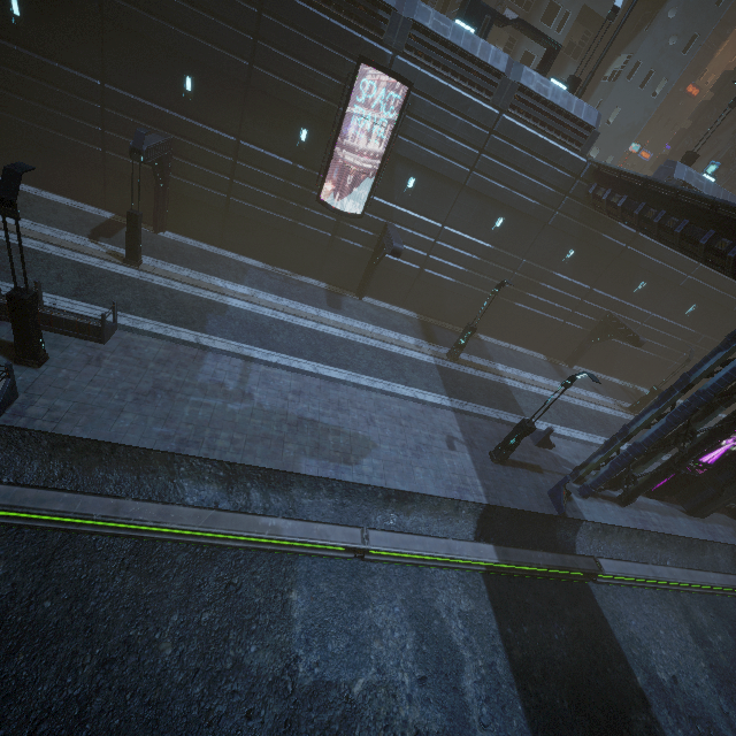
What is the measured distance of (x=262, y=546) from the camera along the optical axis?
421 inches

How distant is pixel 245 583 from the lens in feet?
32.8

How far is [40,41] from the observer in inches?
623

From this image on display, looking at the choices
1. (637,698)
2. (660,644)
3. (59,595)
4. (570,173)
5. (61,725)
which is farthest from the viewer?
(570,173)

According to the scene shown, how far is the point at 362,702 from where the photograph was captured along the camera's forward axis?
9023 mm

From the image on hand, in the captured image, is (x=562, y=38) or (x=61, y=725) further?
(x=562, y=38)

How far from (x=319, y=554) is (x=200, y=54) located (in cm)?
2115

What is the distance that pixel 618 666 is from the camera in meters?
12.4

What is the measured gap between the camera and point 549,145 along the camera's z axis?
65.0 feet

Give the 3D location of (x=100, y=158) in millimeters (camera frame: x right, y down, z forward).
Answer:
(-13407, -10524, 18453)

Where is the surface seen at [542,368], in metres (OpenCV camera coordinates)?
(12.69, 0.04, 26.81)

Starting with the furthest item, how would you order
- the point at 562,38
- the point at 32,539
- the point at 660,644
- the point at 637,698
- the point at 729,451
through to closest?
the point at 562,38
the point at 729,451
the point at 660,644
the point at 637,698
the point at 32,539

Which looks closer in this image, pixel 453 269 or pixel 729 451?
pixel 729 451

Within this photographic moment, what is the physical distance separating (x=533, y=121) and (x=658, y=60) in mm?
21297

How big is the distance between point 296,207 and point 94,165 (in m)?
10.2

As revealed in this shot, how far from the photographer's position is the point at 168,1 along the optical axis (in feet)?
50.1

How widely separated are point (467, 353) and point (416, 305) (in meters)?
4.85

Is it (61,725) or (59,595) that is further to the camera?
(59,595)

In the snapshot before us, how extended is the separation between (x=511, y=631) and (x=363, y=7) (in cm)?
2534

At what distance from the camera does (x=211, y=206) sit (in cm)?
2042

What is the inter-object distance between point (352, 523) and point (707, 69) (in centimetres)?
7690

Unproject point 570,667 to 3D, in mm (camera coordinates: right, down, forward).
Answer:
(6459, 9533, 11711)

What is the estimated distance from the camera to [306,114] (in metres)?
18.2
